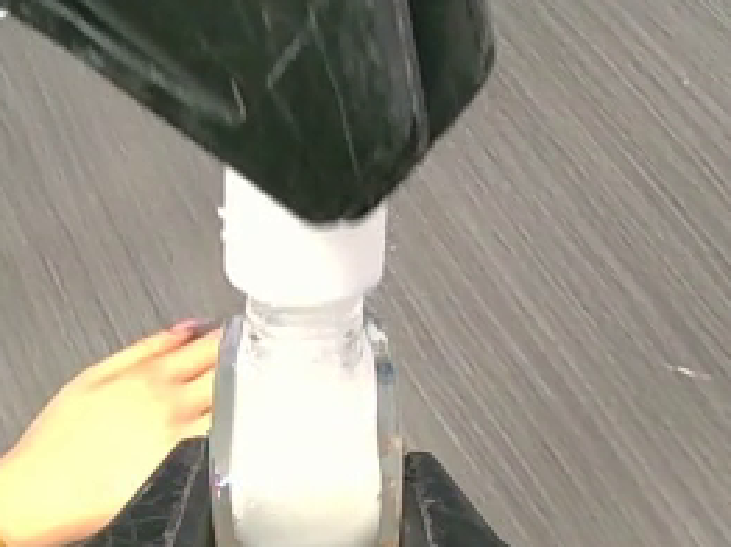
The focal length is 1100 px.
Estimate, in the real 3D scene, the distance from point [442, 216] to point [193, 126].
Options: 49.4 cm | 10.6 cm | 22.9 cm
49.4 cm
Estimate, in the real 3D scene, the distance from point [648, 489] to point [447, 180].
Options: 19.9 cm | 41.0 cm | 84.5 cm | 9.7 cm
19.9 cm
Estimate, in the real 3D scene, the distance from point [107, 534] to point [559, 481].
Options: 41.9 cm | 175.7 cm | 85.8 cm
41.9 cm
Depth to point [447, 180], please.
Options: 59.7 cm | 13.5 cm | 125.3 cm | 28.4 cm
59.7 cm
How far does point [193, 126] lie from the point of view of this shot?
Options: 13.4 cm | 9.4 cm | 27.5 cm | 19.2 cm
9.4 cm
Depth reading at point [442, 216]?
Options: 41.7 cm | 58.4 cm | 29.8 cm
58.4 cm
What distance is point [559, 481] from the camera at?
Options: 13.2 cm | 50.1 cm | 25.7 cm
50.1 cm
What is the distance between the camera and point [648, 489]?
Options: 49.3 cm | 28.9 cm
49.3 cm
